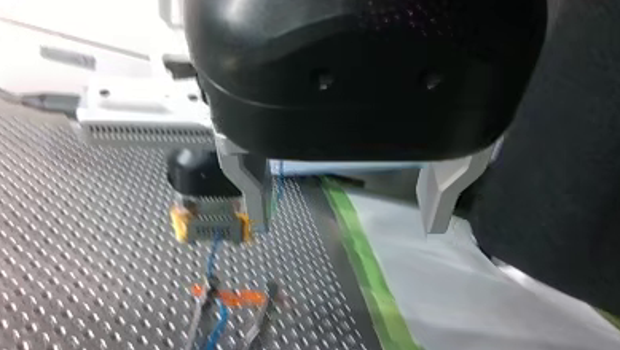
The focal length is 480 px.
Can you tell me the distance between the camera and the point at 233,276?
50.3cm

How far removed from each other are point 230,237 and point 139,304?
0.339ft

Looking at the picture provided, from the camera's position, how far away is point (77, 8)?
1.067 metres

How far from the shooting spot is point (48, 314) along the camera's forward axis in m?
0.378

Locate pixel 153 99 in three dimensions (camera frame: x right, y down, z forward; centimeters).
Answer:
(-8.4, -4.1, 26.3)

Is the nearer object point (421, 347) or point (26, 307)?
point (26, 307)

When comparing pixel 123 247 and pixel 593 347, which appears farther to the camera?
pixel 593 347

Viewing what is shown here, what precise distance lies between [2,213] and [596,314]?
79.5 cm

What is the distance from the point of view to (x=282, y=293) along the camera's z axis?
50.2 cm

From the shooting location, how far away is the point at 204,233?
1.305ft

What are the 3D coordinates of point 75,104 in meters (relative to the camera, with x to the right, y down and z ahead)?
(-0.128, -0.039, 0.268)

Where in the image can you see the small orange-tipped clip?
(225,296)

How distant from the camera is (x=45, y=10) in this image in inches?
41.45

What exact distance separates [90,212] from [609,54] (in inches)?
27.75

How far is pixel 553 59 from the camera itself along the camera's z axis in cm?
76.0

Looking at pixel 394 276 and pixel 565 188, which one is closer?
pixel 394 276

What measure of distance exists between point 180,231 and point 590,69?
2.065ft

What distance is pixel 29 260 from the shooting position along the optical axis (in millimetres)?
430
